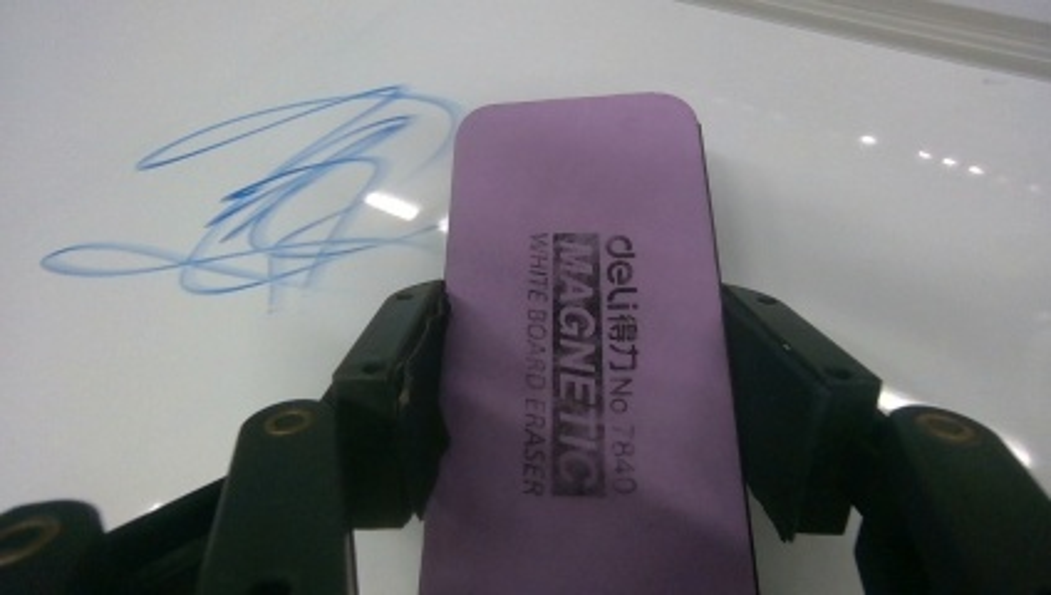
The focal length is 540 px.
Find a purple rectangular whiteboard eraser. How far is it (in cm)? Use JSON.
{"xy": [586, 504], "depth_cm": 7.8}
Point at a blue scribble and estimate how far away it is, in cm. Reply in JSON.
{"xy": [256, 251], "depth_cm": 14.2}
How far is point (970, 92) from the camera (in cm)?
13.6
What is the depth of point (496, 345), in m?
0.087
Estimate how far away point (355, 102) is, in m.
0.156
